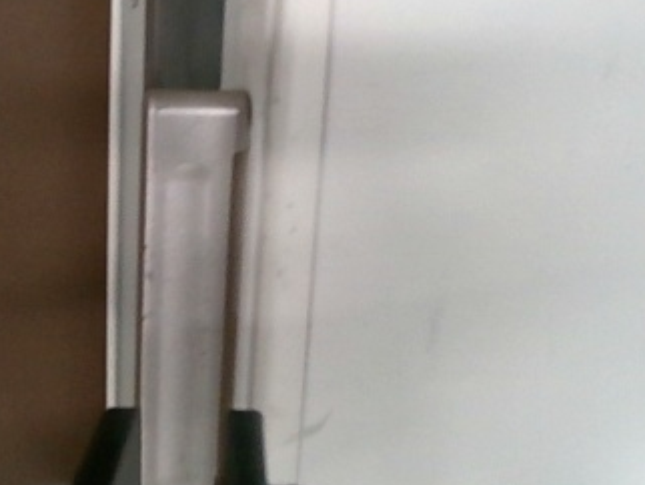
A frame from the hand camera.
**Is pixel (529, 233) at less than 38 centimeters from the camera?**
yes

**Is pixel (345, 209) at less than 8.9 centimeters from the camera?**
no

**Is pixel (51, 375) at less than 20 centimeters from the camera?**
no

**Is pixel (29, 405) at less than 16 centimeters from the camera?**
no

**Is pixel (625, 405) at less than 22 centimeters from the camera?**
no

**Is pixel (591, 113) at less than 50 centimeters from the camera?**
yes

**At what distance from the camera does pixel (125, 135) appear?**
34.2 centimeters

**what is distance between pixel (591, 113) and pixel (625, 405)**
11.1 centimeters

